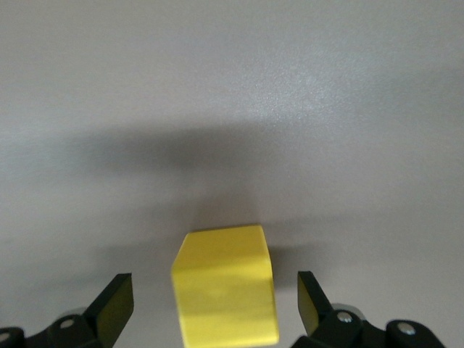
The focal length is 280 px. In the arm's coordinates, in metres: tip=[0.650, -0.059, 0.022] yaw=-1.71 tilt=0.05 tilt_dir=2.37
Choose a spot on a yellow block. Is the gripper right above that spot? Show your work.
Yellow block: at (227, 293)
Spot straight below the gripper: (215, 277)
Gap right in the picture ≈ 0.008 m
Gap up in the picture ≈ 0.006 m (measured in the arm's xy plane; from this camera angle, the point appears below the landing spot)
Picture right, in the arm's axes = (cos(yaw), sin(yaw)) = (cos(-1.71), sin(-1.71)) = (-0.139, -0.990)
Picture up, in the arm's axes = (-sin(yaw), cos(yaw)) = (0.990, -0.139)
Move = gap right × picture right + gap up × picture up = 0.008 × (-0.139, -0.990) + 0.006 × (0.990, -0.139) = (0.005, -0.009) m
Goal = tip + move = (0.650, -0.059) + (0.005, -0.009) = (0.655, -0.068) m
Length of the move = √(0.005² + (-0.009)²) = 0.010 m
Lined up (within 0.02 m)? 0.010 < 0.02, so yes
